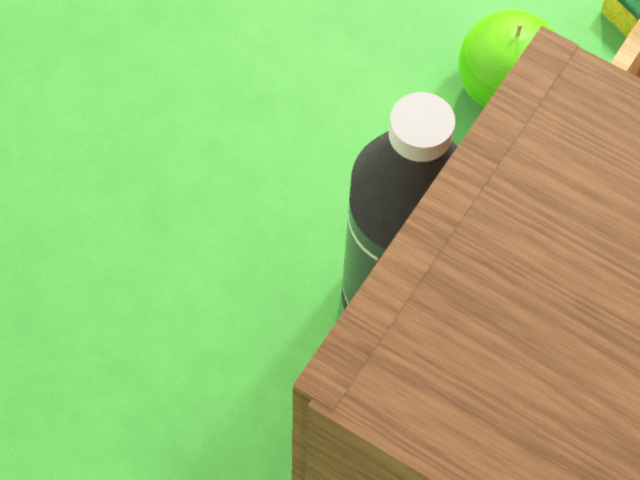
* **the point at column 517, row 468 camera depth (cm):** 53.3
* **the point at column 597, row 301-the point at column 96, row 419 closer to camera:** point at column 597, row 301
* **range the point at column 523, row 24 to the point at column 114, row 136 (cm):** 25.6
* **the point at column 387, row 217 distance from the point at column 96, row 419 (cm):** 21.6
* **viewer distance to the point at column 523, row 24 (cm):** 87.0
